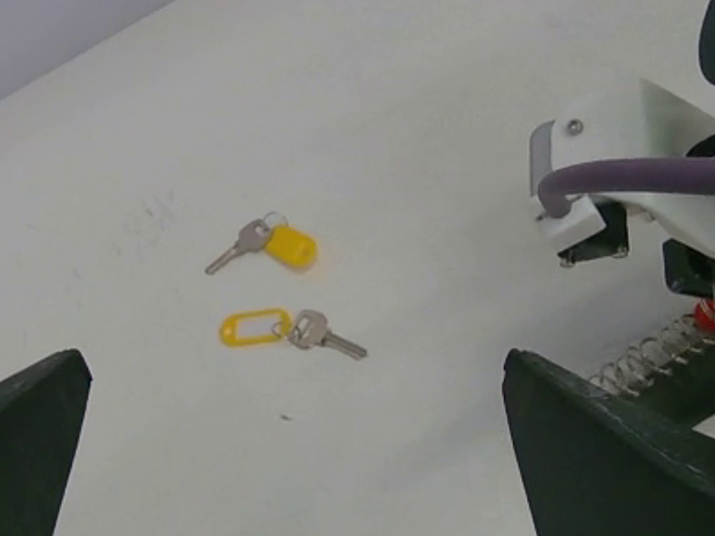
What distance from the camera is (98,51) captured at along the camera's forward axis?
640 millimetres

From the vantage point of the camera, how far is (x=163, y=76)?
1.966 ft

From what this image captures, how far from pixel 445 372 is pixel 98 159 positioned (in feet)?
1.118

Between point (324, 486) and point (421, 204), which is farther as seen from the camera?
point (421, 204)

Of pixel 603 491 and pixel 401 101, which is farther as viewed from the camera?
pixel 401 101

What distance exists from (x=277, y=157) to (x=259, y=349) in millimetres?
153

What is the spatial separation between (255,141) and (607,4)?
27.1 cm

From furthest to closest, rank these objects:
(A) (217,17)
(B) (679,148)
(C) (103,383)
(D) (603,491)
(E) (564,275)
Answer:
1. (A) (217,17)
2. (C) (103,383)
3. (E) (564,275)
4. (B) (679,148)
5. (D) (603,491)

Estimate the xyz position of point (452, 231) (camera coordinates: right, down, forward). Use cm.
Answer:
(5.9, -2.3, 45.3)

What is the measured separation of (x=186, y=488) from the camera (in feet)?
1.331

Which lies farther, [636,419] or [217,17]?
[217,17]

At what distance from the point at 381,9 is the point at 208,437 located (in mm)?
362

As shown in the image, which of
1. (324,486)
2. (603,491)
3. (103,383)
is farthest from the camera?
(103,383)

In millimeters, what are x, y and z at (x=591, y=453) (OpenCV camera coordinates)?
(35, 28, 108)

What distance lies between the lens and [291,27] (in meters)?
0.591

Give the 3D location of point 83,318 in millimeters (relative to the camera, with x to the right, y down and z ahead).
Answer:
(-194, 36, 487)

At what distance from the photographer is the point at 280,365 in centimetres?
43.3

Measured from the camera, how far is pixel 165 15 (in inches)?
25.28

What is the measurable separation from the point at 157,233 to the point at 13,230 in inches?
5.36

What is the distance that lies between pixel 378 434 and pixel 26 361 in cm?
26.0

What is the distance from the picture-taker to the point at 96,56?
0.636m

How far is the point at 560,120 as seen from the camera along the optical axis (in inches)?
10.37

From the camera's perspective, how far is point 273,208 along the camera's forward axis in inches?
19.57
